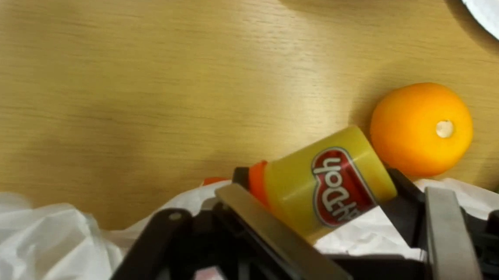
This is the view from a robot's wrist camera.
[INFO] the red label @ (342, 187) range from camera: 13.3 centimetres
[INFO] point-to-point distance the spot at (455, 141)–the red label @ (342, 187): 16.6 centimetres
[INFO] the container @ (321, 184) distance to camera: 13.5 centimetres
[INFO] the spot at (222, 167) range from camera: 27.1 centimetres
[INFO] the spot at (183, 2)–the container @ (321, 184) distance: 20.2 centimetres
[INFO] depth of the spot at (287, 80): 27.5 centimetres
